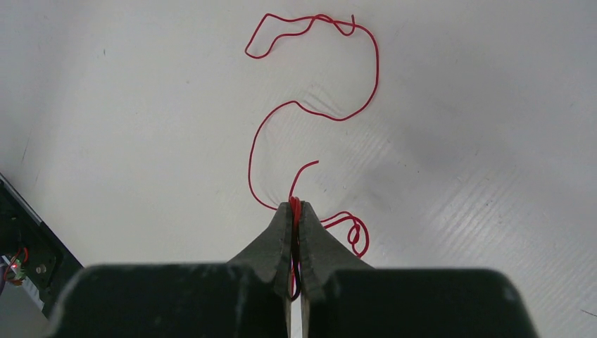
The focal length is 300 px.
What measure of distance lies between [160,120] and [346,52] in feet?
0.708

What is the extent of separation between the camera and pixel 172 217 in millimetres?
346

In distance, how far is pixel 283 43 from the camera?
0.276 metres

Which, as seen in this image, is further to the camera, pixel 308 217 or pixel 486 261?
pixel 486 261

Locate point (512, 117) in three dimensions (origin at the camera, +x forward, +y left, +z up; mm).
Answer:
(216, -154, 39)

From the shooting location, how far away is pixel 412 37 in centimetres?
23.6

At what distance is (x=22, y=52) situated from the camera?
42.4 centimetres

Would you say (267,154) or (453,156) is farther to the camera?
(267,154)

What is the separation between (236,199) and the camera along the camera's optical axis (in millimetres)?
310

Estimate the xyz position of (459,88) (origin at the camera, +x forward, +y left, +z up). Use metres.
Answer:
(0.227, -0.121, 0.063)

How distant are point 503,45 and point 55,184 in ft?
1.780

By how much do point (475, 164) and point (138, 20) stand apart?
0.371m

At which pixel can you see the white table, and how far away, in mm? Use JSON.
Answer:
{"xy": [479, 177], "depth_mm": 227}

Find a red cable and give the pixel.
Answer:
(369, 101)

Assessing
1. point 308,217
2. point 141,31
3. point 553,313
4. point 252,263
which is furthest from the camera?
point 141,31

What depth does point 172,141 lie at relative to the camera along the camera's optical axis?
0.336m

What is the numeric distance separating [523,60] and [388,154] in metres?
0.112

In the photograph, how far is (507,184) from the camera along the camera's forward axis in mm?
221

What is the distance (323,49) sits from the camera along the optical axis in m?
0.263
